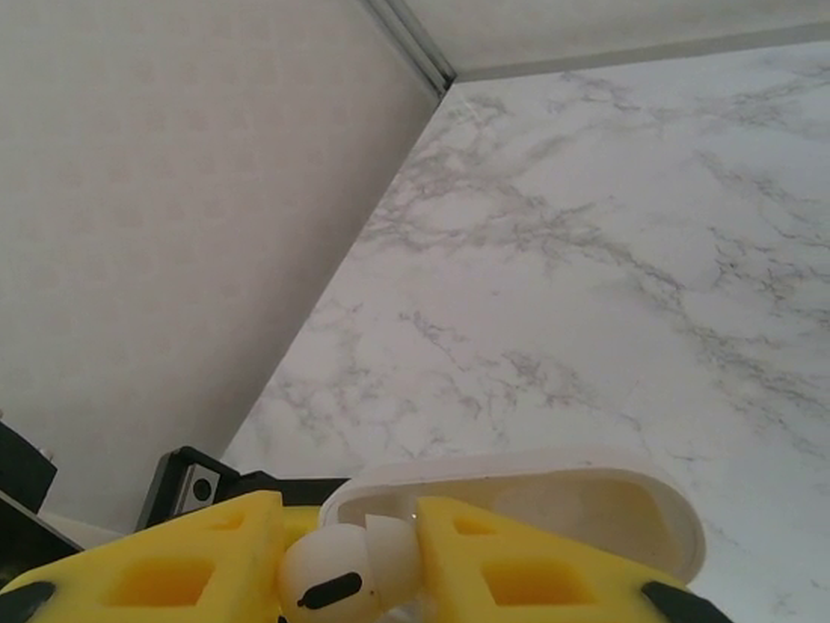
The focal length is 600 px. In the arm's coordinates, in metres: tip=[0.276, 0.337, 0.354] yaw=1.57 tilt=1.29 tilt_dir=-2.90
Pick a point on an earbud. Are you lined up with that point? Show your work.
Earbud: at (349, 572)
Spot straight below the gripper: (349, 520)
Offset right in the picture ≈ 0.003 m
Offset up in the picture ≈ -0.010 m
Picture right, in the arm's axes = (cos(yaw), sin(yaw)) = (cos(1.57), sin(1.57)) = (0.001, 1.000)
Picture up, in the arm's axes = (-sin(yaw), cos(yaw)) = (-1.000, 0.001)
Move = offset right * picture right + offset up * picture up = 0.003 * (0.001, 1.000) + (-0.010) * (-1.000, 0.001) = (0.010, 0.003) m
New position = tip + move = (0.276, 0.337) + (0.010, 0.003) = (0.286, 0.340) m
Distance to move = sqrt(0.010^2 + 0.003^2) = 0.010 m
Lined up (within 0.02 m)? 0.010 < 0.02, so yes
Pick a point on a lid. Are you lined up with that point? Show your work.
Lid: at (607, 500)
Spot straight below the gripper: (349, 520)
Offset right in the picture ≈ 0.033 m
Offset up in the picture ≈ 0.002 m
Picture right, in the arm's axes = (cos(yaw), sin(yaw)) = (cos(1.57), sin(1.57)) = (0.001, 1.000)
Picture up, in the arm's axes = (-sin(yaw), cos(yaw)) = (-1.000, 0.001)
Move = offset right * picture right + offset up * picture up = 0.033 * (0.001, 1.000) + 0.002 * (-1.000, 0.001) = (-0.002, 0.033) m
New position = tip + move = (0.276, 0.337) + (-0.002, 0.033) = (0.274, 0.370) m
Distance to move = sqrt((-0.002)^2 + 0.033^2) = 0.033 m
Lined up (within 0.02 m)? 0.033 >= 0.02, so no
